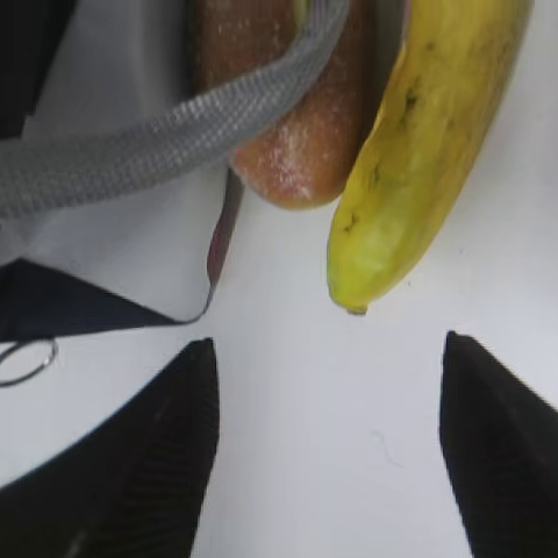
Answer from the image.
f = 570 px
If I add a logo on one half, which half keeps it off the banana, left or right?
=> left
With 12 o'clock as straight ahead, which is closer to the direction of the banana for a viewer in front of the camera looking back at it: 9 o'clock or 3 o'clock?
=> 9 o'clock
